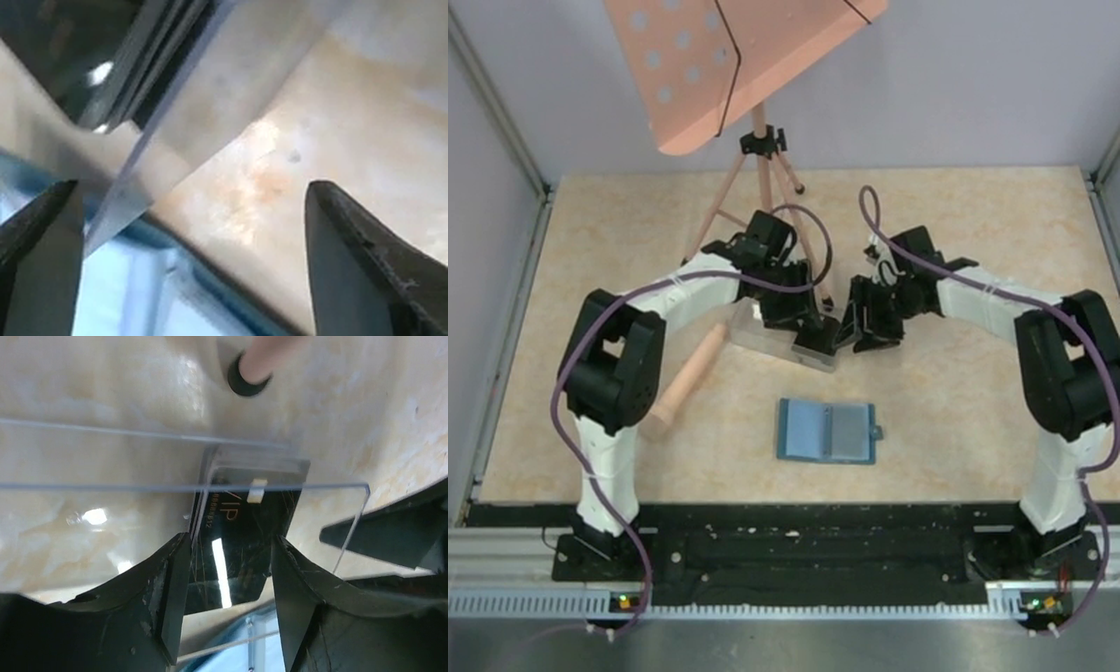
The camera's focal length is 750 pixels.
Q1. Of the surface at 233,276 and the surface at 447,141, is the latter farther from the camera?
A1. No.

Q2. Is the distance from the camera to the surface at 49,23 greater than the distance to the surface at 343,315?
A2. Yes.

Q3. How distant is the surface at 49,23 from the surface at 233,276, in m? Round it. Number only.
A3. 0.11

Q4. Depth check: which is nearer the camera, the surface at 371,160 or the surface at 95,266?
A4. surface at 371,160

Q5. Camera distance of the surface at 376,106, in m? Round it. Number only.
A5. 0.17

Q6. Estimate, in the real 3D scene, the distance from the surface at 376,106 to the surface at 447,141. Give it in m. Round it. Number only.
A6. 0.02

